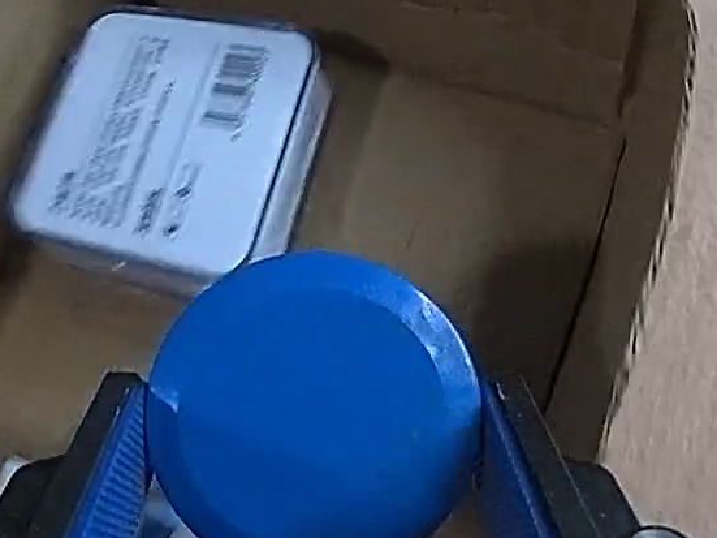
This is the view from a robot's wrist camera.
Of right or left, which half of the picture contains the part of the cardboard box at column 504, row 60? right
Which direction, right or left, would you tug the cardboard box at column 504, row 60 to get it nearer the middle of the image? left
